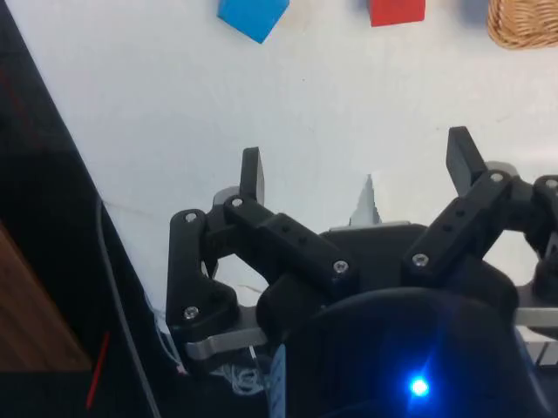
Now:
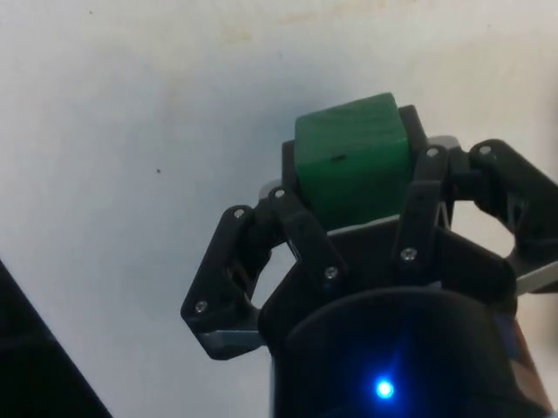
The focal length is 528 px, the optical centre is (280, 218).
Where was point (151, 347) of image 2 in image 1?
out of view
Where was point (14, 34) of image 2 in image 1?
out of view
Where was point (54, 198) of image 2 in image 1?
out of view
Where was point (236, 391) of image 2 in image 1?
[166, 52]
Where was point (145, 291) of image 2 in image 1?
out of view
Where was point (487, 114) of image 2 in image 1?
out of view
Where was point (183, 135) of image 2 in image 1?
out of view
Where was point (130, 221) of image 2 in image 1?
out of view
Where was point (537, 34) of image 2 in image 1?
out of view
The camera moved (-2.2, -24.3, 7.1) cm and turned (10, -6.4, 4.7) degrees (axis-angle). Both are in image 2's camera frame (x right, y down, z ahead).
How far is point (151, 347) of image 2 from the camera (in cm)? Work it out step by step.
Same point in image 1: out of view, so can't triangulate
Depth ≈ 50.9 cm
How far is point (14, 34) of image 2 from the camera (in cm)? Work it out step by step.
Same point in image 1: out of view, so can't triangulate
Depth ≈ 33.5 cm
